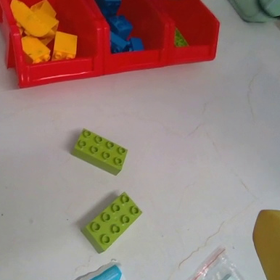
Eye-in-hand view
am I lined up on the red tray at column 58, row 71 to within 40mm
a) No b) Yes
a
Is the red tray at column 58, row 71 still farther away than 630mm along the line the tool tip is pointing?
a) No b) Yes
a
